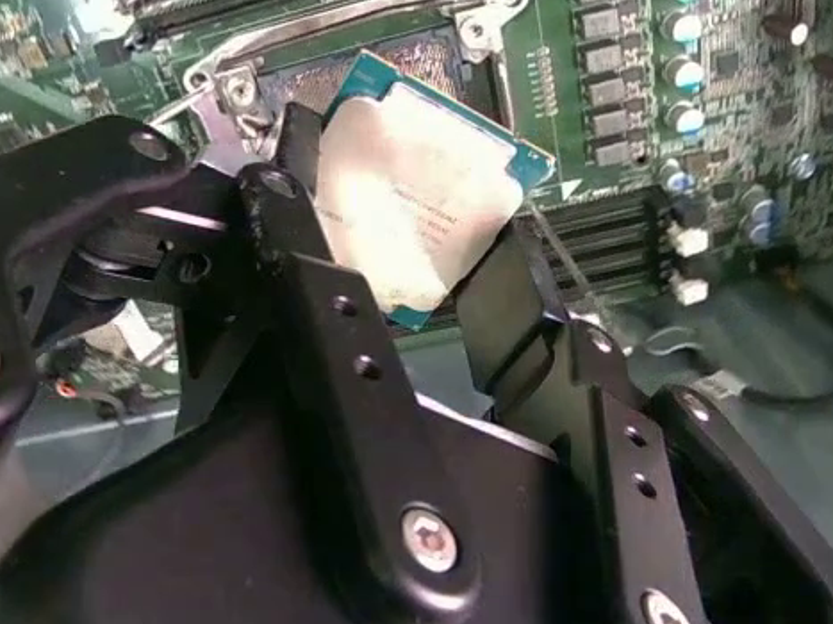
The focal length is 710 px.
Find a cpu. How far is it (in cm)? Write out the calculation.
Position in the image: (420, 205)
Edge pixels: (329, 115), (486, 250)
Size in the image = sqrt((486 - 329)**2 + (250 - 115)**2) = 207 px
Actual size ~ 4.3 cm
Distance from the camera = focal length * actual size / size in the image = 710 * 4.3 / 207 = 14.7 cm
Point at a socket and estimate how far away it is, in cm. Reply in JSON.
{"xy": [411, 45], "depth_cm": 20.4}
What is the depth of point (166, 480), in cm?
6.3
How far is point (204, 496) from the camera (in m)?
0.064
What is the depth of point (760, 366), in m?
0.220
